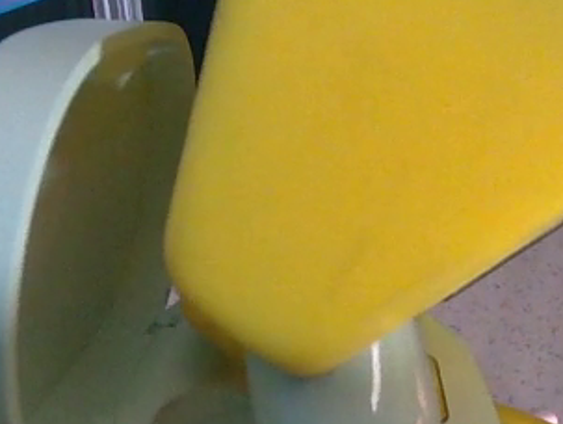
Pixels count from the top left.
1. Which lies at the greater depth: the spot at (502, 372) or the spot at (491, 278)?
spot at (491, 278)
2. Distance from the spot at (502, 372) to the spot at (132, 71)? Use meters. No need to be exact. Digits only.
0.42
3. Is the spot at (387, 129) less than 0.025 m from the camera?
nope
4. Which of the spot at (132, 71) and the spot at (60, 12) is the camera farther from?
spot at (60, 12)
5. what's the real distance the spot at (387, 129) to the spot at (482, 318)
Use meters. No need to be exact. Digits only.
0.47
